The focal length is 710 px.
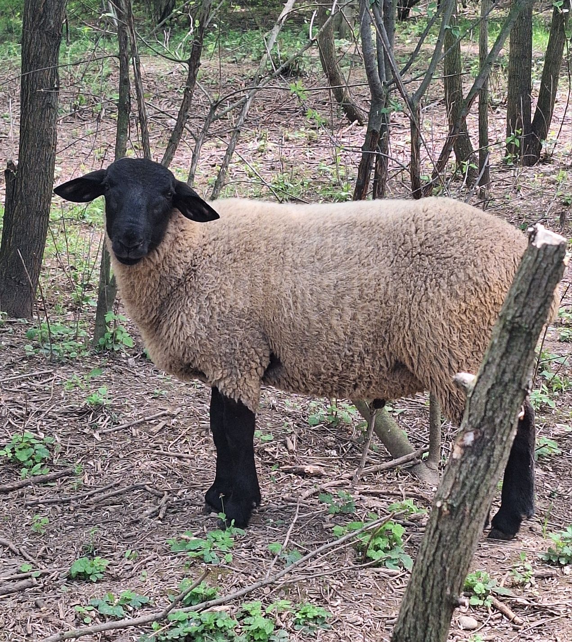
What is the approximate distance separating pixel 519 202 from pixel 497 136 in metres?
2.76

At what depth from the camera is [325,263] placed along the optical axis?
4.62m

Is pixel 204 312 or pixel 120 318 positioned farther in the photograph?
pixel 120 318

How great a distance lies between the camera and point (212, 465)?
5.48 metres

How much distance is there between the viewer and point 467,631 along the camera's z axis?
3.60m

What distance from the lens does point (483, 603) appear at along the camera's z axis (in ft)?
12.4

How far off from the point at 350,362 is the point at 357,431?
1673mm

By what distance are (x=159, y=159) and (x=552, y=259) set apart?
414 inches

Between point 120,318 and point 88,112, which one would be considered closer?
point 120,318

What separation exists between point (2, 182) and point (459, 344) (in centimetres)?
913

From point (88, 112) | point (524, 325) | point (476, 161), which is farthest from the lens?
point (88, 112)

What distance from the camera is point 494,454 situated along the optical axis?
2.52 m

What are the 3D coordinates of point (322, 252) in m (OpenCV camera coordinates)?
(0.24, -0.44, 4.66)

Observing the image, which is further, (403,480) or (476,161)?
(476,161)

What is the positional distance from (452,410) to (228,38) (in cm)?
1600

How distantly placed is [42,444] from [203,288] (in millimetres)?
1909

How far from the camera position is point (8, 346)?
22.7ft

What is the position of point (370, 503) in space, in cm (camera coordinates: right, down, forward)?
(58, 126, 494)

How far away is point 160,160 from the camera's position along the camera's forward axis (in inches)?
476

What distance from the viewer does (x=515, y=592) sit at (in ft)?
12.8

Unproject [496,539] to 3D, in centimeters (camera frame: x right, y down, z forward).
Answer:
(133, 138, 451)

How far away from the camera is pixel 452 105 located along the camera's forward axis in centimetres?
986

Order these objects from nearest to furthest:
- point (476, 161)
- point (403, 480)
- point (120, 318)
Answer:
point (403, 480) < point (120, 318) < point (476, 161)
